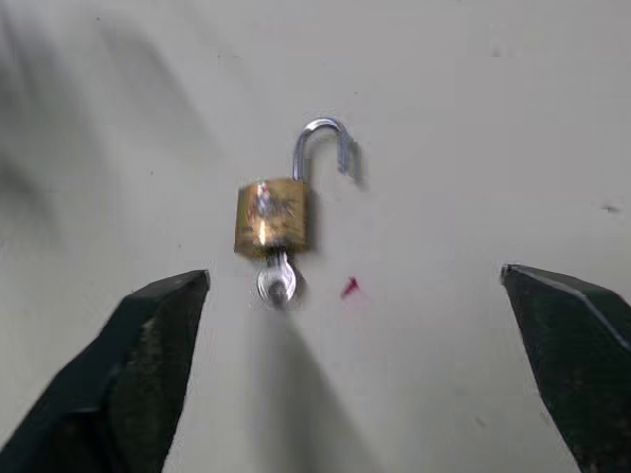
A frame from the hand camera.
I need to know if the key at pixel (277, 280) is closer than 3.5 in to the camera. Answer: nope
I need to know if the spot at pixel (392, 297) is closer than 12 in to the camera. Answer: yep
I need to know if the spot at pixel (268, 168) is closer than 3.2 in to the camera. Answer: nope
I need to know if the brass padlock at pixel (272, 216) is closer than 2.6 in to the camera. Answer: nope
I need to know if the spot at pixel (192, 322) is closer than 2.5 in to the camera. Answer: nope
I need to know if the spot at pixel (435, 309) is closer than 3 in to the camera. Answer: nope
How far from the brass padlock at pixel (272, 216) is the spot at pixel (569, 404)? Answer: about 3.6 in
